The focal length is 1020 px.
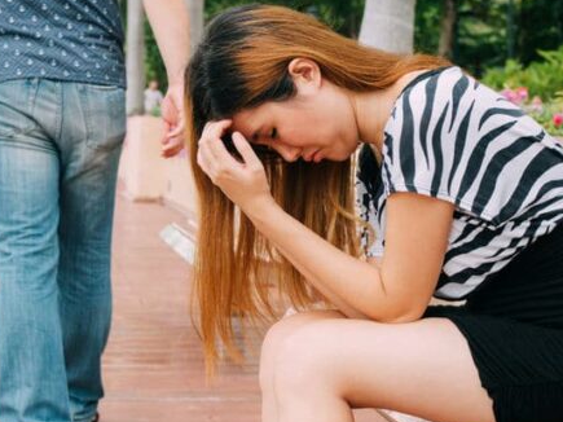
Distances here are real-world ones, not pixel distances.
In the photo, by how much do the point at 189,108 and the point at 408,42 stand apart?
3.99 m

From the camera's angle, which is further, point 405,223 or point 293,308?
point 293,308

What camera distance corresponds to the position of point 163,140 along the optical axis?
9.09 feet

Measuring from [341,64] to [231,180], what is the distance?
0.34 m

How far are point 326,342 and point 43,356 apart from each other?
1.04 metres

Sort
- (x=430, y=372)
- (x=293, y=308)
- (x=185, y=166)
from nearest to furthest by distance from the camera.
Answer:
(x=430, y=372)
(x=293, y=308)
(x=185, y=166)

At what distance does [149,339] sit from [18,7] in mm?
2460

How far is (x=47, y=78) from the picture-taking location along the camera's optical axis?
265 cm

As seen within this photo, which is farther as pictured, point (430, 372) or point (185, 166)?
point (185, 166)

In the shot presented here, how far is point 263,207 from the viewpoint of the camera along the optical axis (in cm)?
215

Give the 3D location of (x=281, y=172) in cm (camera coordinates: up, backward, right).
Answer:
(9, -239, 0)

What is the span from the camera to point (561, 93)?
8814 millimetres

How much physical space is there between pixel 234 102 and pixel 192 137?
0.65 ft

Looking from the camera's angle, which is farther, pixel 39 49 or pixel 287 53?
pixel 39 49

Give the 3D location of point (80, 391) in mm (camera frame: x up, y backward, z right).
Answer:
(-551, -3095, -612)

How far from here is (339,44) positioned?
7.08ft

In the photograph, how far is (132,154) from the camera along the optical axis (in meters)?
15.5

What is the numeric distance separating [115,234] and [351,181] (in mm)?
7477

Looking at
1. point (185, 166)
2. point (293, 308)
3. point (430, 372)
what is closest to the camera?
point (430, 372)

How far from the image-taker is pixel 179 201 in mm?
12657

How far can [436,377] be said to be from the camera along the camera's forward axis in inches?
74.2

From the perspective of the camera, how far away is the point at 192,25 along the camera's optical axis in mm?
11762

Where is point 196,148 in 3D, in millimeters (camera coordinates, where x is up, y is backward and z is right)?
(141, -2288, -192)
